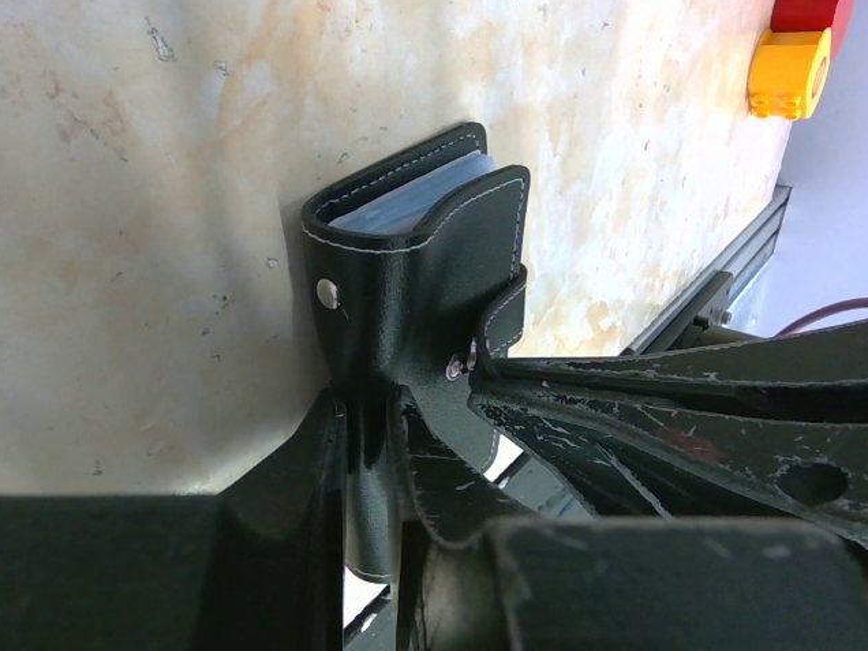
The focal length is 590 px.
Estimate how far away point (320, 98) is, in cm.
12.2
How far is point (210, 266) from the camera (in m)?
0.114
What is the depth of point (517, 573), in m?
0.036
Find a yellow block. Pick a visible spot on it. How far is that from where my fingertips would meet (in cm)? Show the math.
Where the fingertips would meet: pixel (365, 400), depth ≈ 14.9 cm
Yellow block: pixel (792, 53), depth ≈ 34.5 cm
Forward = object depth - fingertip depth = 34.5 - 14.9 = 19.6 cm
Right of the fingertips ≈ 25.3 cm
Down from the fingertips ≈ -17.9 cm
Straight-line distance = √(forward² + right² + down²) = √(19.6² + 25.3² + (-17.9)²) = 36.7 cm
